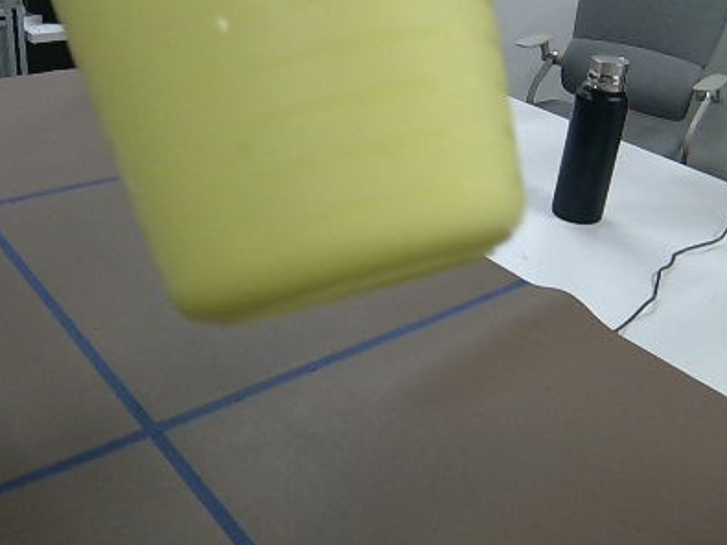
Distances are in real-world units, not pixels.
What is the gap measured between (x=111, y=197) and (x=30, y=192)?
0.285 feet

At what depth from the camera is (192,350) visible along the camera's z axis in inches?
27.14

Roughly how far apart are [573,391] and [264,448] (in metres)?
0.25

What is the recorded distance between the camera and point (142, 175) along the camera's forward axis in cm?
15.2

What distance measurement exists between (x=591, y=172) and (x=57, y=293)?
0.74 meters

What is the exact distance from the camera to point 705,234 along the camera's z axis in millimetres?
1211

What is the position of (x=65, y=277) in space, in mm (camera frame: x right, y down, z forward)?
(-271, 4, 765)

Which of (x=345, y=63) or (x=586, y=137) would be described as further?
(x=586, y=137)

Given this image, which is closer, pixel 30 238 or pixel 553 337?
pixel 553 337

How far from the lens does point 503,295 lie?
0.81 metres

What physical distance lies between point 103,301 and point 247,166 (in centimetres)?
63.2

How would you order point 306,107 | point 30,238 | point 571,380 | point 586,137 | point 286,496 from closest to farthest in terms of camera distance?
1. point 306,107
2. point 286,496
3. point 571,380
4. point 30,238
5. point 586,137

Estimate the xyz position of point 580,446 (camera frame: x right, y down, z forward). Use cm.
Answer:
(15.6, 12.5, 63.4)

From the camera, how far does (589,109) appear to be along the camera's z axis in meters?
1.14

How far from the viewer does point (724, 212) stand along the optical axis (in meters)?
1.29

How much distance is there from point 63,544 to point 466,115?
0.45 metres

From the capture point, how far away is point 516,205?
159 millimetres

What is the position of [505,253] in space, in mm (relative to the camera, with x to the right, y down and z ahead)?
(183, -26, 1111)

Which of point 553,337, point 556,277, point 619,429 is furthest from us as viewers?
point 556,277

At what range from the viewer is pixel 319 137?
142 mm

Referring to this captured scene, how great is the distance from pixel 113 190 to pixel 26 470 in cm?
43.4

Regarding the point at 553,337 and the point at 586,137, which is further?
the point at 586,137

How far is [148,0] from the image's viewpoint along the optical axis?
14.0cm
